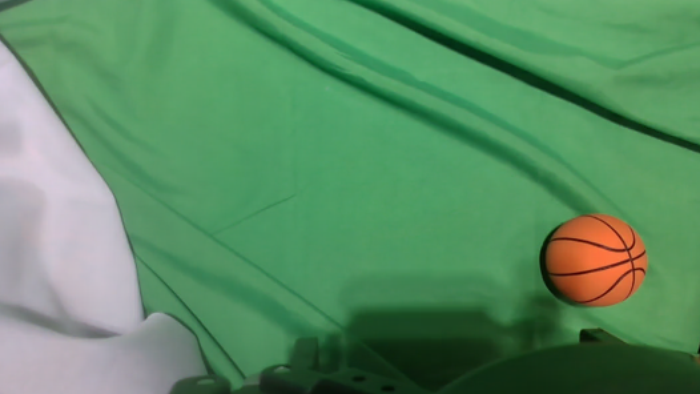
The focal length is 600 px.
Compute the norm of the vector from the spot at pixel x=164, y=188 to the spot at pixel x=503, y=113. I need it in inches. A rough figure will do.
approx. 10 inches

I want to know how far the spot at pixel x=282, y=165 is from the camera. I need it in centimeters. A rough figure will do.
approx. 42 centimeters

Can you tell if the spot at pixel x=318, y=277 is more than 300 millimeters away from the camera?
yes

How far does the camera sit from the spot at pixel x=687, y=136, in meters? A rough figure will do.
approx. 0.41 meters

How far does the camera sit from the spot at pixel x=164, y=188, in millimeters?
approx. 422 millimeters

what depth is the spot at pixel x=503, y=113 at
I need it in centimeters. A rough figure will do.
approx. 42 centimeters

